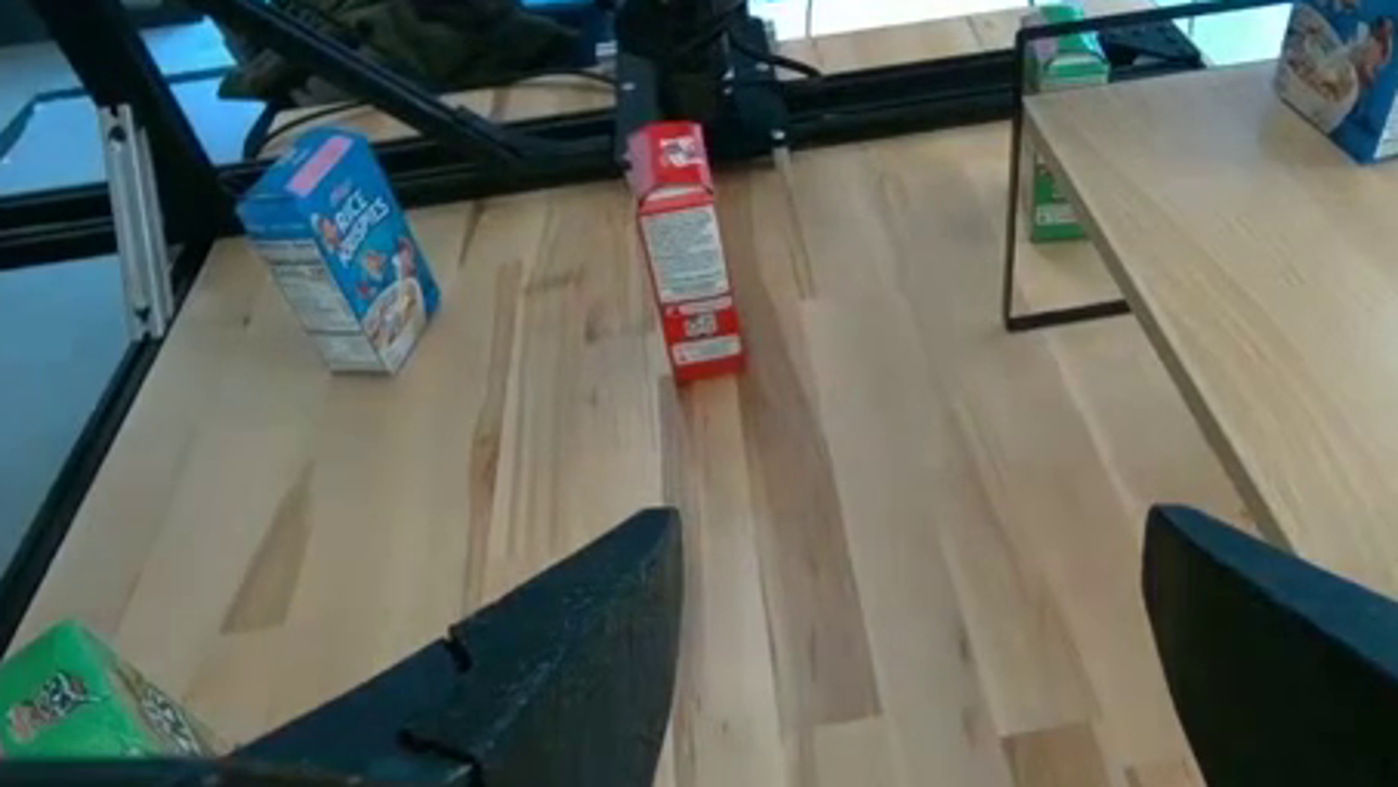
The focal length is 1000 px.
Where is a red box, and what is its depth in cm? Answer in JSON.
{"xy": [671, 183], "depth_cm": 49.5}
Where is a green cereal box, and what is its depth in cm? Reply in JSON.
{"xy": [60, 708], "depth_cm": 30.7}
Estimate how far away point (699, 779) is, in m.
0.404
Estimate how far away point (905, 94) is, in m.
0.773
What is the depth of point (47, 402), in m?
0.647
